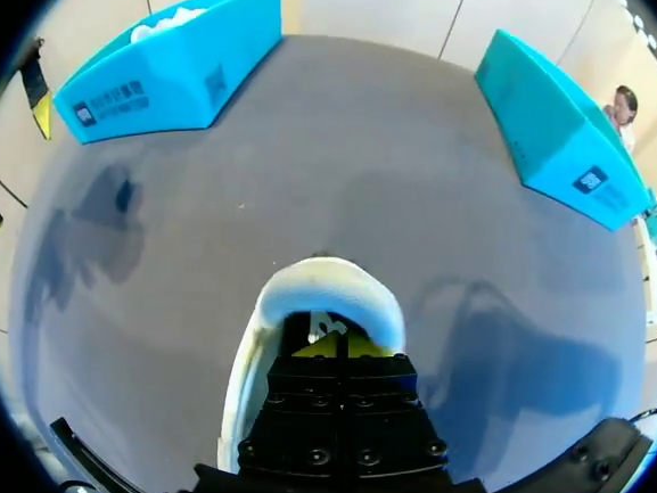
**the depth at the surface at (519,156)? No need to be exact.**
About 9 in

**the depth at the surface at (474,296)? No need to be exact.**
About 7 in

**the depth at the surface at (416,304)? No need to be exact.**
About 7 in

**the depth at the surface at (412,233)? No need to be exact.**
About 8 in

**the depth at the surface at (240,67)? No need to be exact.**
About 10 in

